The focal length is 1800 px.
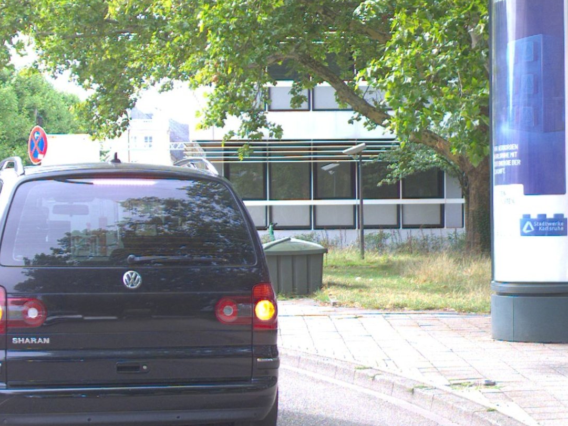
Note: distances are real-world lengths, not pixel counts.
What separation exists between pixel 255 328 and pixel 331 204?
47.7 metres

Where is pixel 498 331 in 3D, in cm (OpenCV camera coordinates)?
(223, 123, 1870)

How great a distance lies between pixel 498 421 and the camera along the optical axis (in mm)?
11573

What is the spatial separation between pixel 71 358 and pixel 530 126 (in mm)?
8872

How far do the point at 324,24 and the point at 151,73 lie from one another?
16.7ft

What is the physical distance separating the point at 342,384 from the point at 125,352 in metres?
5.99

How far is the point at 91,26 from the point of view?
36461 mm

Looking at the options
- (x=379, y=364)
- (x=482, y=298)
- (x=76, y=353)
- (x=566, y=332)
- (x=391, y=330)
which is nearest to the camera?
(x=76, y=353)

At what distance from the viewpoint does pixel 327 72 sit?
4739cm

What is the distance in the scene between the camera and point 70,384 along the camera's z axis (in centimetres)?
893

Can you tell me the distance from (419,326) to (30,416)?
10860 mm

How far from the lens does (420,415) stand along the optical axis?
12.7 meters

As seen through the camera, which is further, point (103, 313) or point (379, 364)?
point (379, 364)

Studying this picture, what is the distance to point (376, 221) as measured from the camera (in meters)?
56.9

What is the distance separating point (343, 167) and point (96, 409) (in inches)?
2059

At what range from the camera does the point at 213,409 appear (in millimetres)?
9094

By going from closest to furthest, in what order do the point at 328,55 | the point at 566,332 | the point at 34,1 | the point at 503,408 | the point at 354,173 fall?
1. the point at 503,408
2. the point at 566,332
3. the point at 34,1
4. the point at 328,55
5. the point at 354,173

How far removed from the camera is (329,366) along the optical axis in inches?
624

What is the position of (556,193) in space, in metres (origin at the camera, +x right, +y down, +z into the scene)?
(2.56, -0.19, 16.87)

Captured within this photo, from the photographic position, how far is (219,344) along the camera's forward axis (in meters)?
9.06

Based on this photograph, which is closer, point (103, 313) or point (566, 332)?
point (103, 313)

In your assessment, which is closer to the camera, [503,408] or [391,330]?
[503,408]

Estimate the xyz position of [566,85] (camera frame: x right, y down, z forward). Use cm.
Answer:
(265, -119, 1683)
